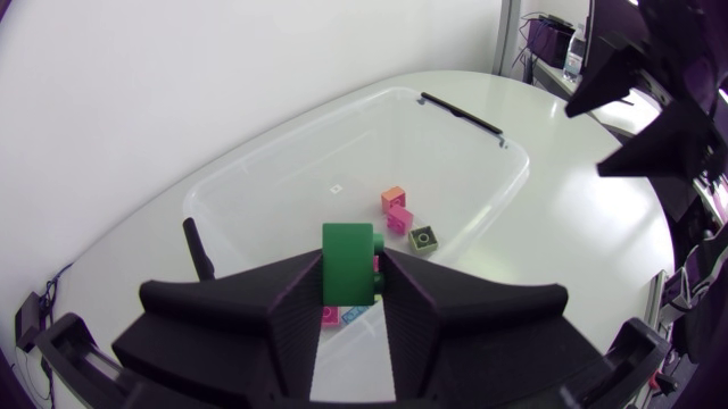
Point 176,228 lies at roughly 395 millimeters from the camera.
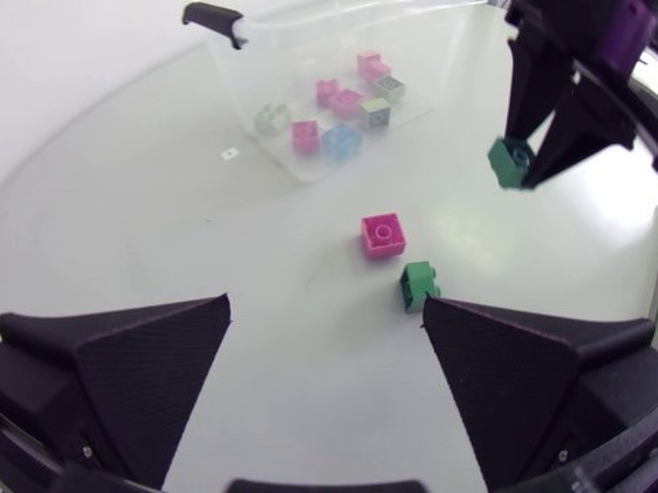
Point 373,336 lies at roughly 237 millimeters from the camera.
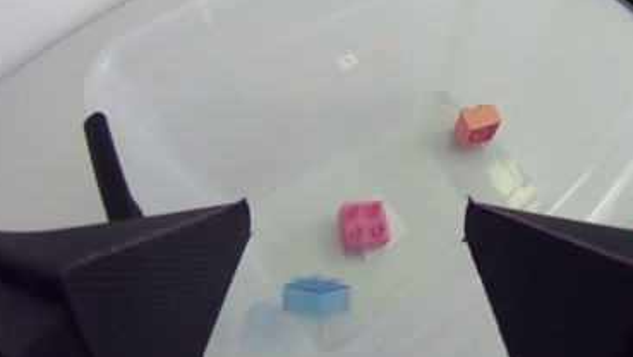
Point 455,146 lies at roughly 323 millimeters from the camera.
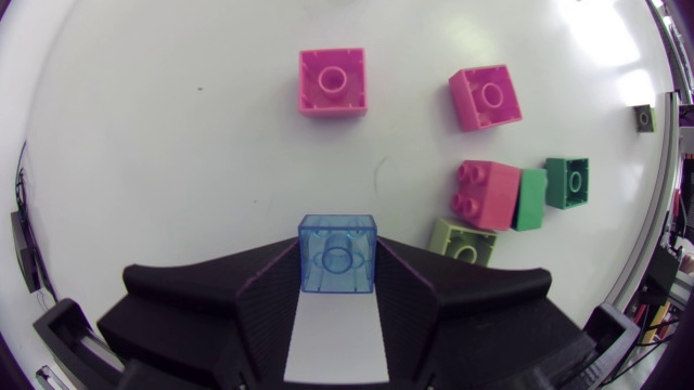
Point 131,191 lies at roughly 144 millimeters from the camera.
